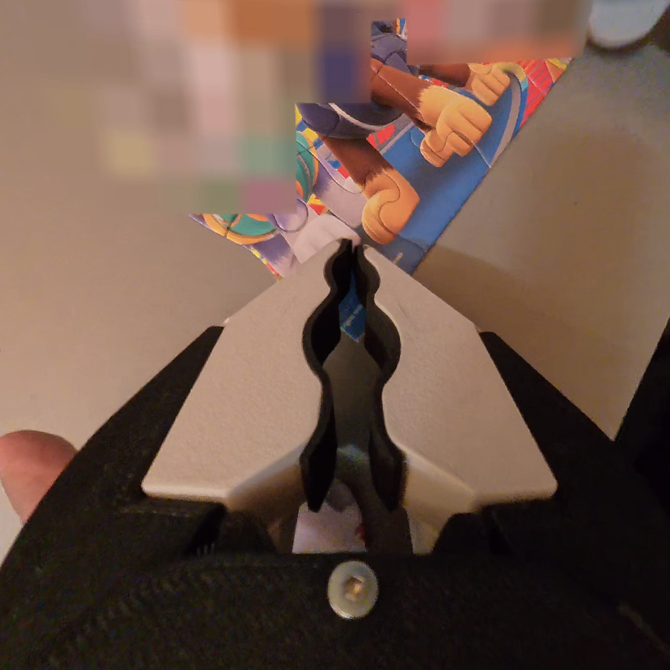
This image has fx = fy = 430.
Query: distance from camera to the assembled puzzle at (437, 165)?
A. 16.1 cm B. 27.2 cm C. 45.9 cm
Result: A. 16.1 cm
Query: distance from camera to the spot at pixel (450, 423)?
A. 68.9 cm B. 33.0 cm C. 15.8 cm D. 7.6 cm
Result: D. 7.6 cm
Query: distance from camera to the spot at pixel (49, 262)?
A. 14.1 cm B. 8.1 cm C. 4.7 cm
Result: A. 14.1 cm
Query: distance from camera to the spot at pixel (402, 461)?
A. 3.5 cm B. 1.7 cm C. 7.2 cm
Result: C. 7.2 cm
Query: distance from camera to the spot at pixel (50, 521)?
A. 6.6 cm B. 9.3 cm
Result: A. 6.6 cm
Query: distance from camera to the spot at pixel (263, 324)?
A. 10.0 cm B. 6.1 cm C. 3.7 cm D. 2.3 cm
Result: A. 10.0 cm
